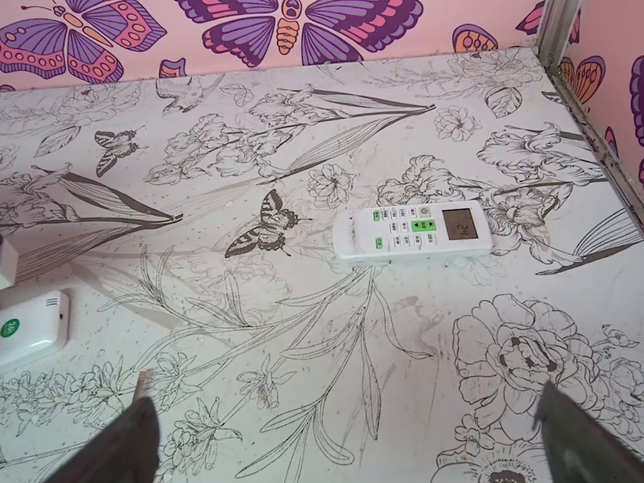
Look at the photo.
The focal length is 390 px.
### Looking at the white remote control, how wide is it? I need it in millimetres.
around 53 millimetres

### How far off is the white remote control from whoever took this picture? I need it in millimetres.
around 366 millimetres

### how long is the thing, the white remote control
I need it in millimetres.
around 146 millimetres

